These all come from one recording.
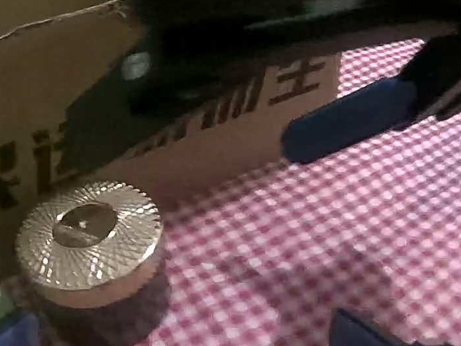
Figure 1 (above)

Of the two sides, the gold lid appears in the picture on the left.
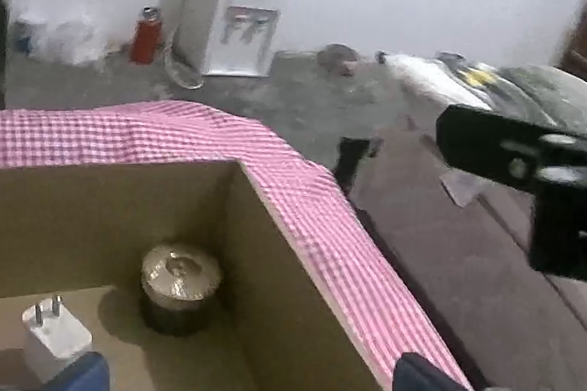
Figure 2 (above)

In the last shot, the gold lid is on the left.
